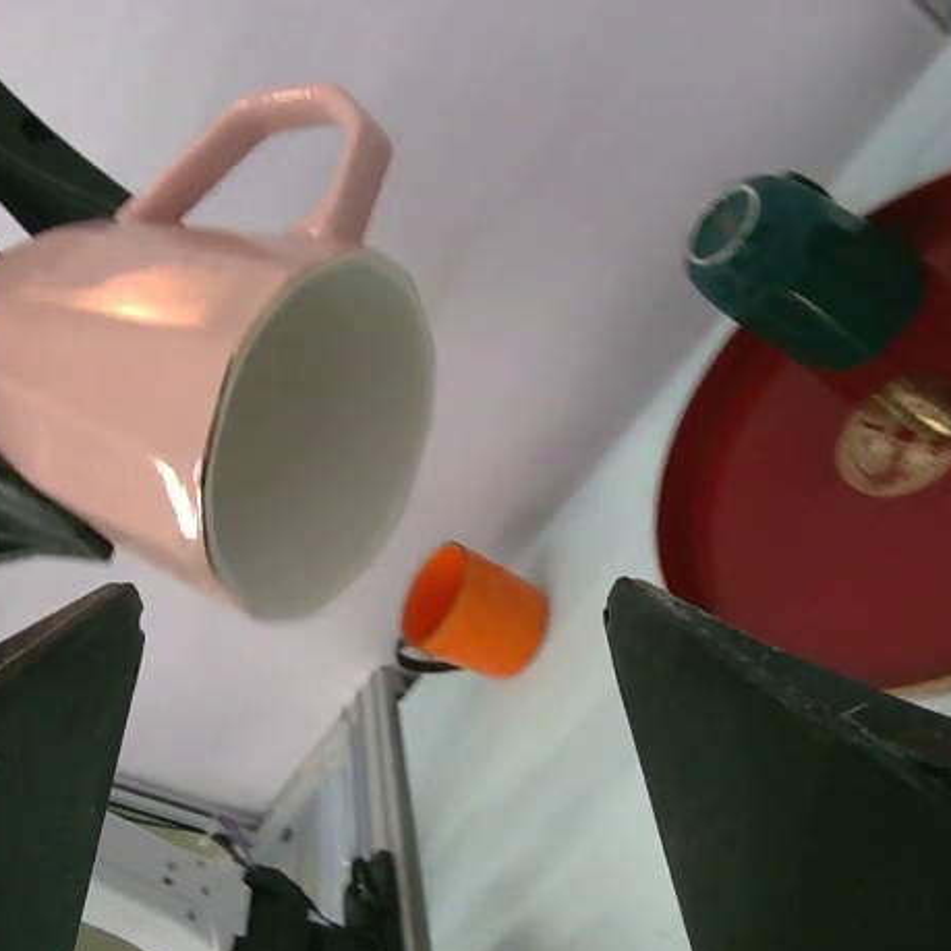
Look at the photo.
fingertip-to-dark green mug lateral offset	0.24 m right.
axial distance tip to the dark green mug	0.28 m.
